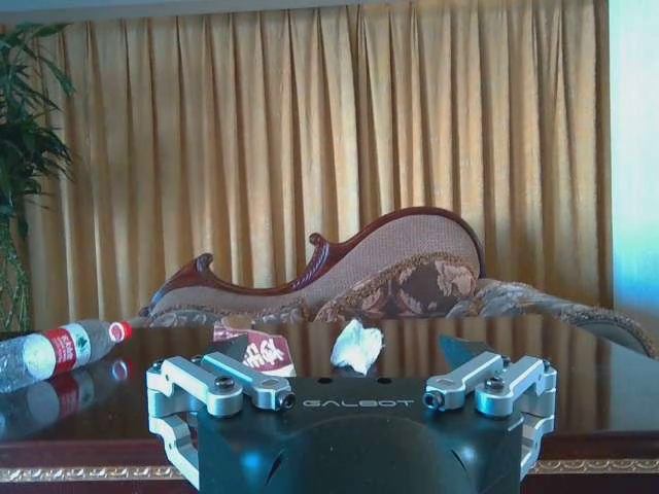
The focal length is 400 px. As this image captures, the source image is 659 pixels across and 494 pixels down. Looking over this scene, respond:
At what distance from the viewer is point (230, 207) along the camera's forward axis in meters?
2.530

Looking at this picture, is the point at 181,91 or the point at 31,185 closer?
the point at 31,185

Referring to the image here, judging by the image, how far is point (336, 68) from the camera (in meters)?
2.454

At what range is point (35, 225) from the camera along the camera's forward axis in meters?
2.548

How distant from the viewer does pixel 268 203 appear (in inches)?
98.83

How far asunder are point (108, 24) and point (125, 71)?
0.307 metres

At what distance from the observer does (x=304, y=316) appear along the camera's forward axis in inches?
70.56

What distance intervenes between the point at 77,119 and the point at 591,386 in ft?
9.678

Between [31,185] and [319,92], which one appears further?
[319,92]

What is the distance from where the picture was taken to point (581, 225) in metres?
2.471

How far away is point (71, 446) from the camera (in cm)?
38.1

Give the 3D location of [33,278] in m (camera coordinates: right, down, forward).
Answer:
(-1.872, 0.184, 2.556)

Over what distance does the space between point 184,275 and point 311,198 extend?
2.977ft

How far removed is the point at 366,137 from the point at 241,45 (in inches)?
37.63

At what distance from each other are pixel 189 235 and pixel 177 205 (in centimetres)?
20.3

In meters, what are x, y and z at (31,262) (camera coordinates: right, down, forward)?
(-1.886, 0.085, 2.556)

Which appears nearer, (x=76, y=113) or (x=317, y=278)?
(x=317, y=278)

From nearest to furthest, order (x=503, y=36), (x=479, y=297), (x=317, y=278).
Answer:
(x=479, y=297), (x=317, y=278), (x=503, y=36)

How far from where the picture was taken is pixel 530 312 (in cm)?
123.6

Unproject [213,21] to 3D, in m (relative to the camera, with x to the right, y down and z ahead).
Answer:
(-0.692, -1.415, 2.470)

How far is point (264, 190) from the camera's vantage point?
2.508 metres

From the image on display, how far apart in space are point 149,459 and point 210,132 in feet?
7.847

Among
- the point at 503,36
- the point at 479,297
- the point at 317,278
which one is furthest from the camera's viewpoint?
the point at 503,36
